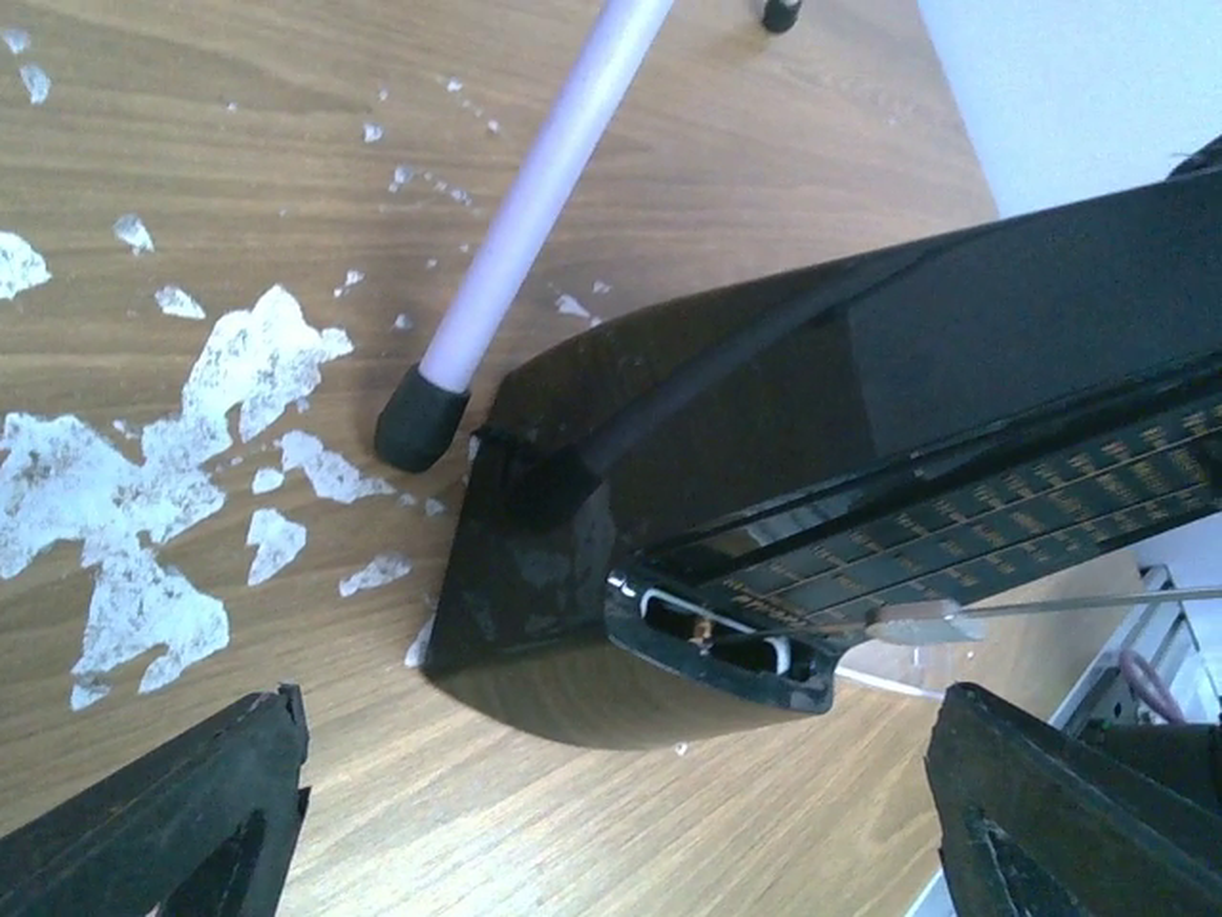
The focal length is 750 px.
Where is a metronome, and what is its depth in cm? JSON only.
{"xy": [961, 415], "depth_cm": 12.1}
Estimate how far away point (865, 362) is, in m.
0.133
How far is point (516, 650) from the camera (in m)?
0.168
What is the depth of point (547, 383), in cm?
20.6
